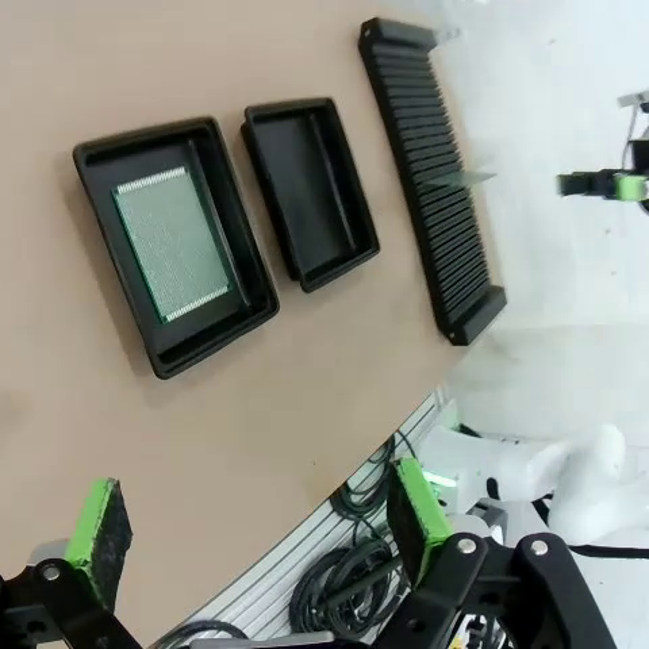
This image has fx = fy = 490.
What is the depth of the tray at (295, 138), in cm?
50.6
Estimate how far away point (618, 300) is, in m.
1.45
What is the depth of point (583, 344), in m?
1.59
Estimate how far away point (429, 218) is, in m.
0.64
